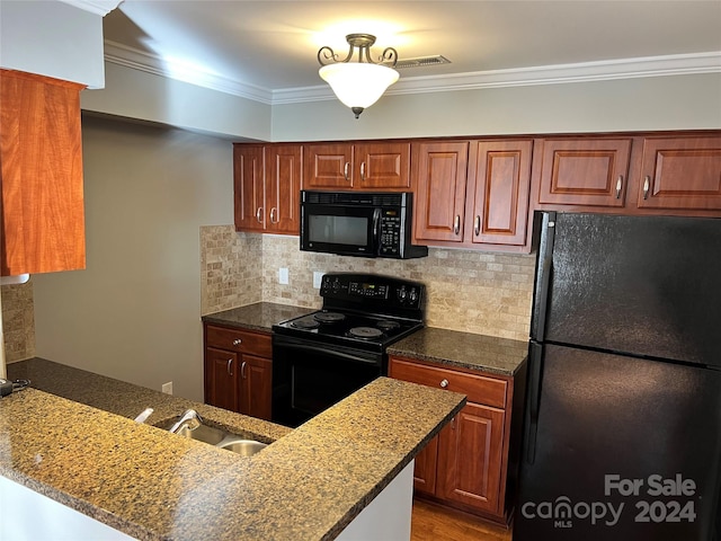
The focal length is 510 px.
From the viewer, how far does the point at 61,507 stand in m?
1.16

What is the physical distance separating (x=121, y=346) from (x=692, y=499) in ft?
9.40

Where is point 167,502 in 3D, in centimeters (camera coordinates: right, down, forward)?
(-37, 44, 97)

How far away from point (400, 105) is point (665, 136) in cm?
133

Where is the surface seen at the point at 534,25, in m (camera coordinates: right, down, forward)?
(0.63, -0.89, 1.86)

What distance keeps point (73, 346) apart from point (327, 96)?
199cm

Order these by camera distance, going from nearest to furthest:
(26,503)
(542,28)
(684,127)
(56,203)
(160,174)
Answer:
(26,503) < (56,203) < (542,28) < (684,127) < (160,174)

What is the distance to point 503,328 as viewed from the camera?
3.06 metres

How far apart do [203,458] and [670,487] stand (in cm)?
184

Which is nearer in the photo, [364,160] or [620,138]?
[620,138]

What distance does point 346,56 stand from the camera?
7.70 ft

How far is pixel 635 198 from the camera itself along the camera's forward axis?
2393 millimetres

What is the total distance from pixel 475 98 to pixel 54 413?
233 centimetres

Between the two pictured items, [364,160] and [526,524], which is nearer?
[526,524]

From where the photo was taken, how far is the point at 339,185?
315cm

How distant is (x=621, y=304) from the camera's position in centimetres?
198

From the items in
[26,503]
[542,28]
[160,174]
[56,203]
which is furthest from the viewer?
[160,174]

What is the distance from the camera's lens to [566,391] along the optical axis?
2141 mm

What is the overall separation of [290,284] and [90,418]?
2.47 metres

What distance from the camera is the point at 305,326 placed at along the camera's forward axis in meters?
3.17

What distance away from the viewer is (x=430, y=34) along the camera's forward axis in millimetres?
1988

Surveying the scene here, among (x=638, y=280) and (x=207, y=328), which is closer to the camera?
(x=638, y=280)

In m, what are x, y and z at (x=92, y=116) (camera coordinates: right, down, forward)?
(-1.36, -0.78, 2.60)
